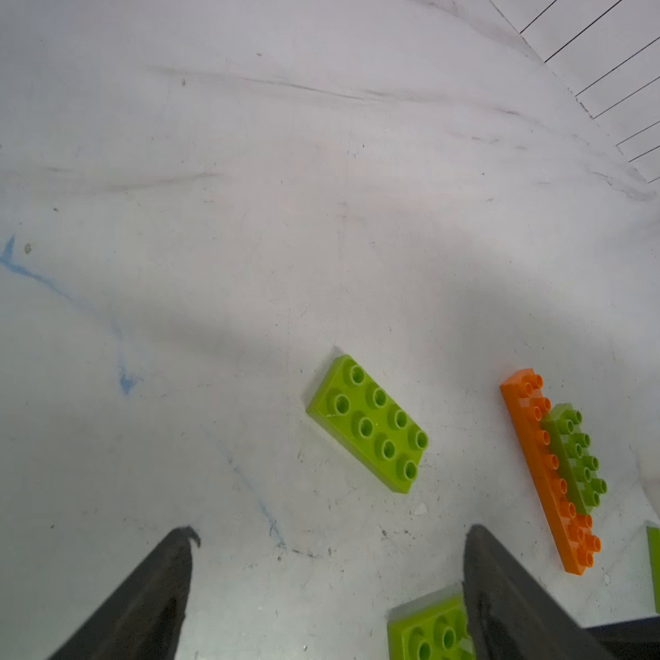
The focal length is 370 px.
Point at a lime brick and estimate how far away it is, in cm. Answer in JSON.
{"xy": [576, 457], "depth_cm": 25.2}
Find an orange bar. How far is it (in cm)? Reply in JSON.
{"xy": [532, 434], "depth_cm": 24.9}
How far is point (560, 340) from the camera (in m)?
0.33
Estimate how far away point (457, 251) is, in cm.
26.5
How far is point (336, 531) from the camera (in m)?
0.17
